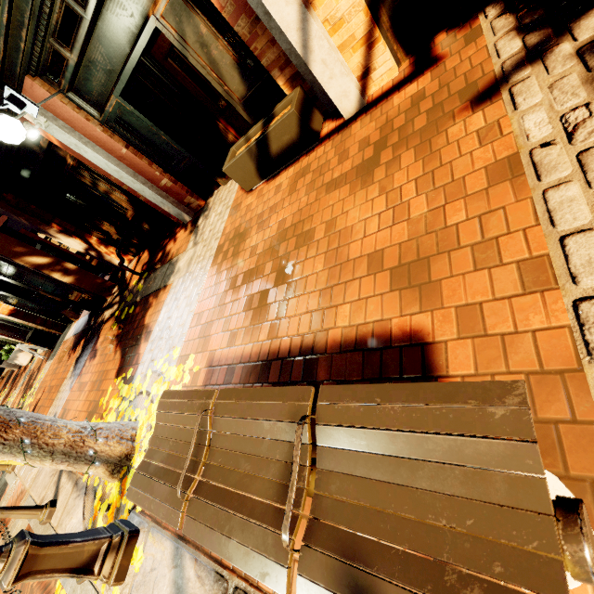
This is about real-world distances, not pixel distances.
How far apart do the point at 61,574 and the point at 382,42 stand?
5583 mm

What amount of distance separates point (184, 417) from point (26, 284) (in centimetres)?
997

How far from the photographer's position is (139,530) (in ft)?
8.89

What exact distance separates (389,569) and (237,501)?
2.51ft

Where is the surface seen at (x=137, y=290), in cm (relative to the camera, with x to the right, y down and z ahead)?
(-362, -14, 675)

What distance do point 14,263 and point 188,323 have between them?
22.7ft

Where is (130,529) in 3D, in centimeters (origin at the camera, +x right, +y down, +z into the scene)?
(-150, 209, 267)

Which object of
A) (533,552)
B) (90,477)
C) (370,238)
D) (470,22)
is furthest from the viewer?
(90,477)

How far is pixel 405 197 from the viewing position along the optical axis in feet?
7.68

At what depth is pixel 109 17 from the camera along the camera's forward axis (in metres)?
3.77

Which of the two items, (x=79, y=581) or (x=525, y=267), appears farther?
(x=79, y=581)

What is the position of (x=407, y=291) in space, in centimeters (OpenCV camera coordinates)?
(73, -3, 194)

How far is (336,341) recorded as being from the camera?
7.09 ft

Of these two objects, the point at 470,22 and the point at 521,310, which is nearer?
the point at 521,310

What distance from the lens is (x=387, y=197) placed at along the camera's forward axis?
249cm

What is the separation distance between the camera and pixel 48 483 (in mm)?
5004

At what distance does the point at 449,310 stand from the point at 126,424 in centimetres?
378

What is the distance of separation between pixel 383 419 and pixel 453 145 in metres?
2.16

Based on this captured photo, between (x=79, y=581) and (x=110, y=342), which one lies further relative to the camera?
(x=110, y=342)

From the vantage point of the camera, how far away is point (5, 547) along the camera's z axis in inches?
86.9

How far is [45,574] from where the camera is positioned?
226 cm

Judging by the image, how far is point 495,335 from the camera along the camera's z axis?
1.49m

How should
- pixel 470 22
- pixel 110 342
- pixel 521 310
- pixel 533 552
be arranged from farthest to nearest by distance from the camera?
1. pixel 110 342
2. pixel 470 22
3. pixel 521 310
4. pixel 533 552
